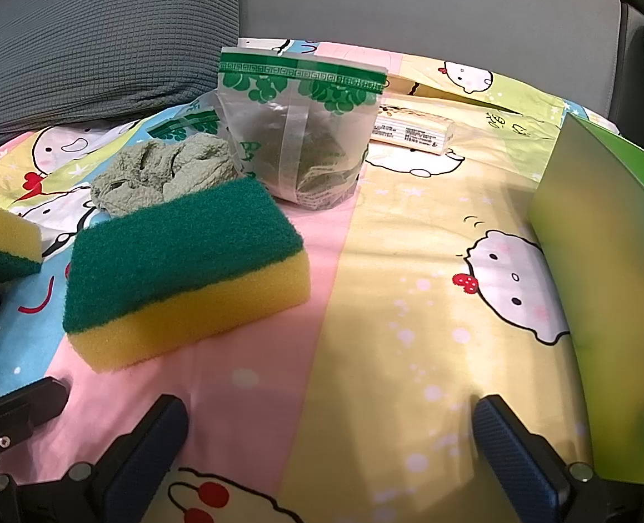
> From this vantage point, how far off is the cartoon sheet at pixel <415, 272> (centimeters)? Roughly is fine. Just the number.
15
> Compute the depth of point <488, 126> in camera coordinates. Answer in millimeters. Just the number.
325
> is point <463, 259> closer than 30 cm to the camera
Yes.
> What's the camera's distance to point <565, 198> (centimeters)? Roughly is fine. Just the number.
14
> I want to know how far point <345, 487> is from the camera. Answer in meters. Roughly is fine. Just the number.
0.08
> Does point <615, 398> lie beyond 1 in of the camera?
Yes.
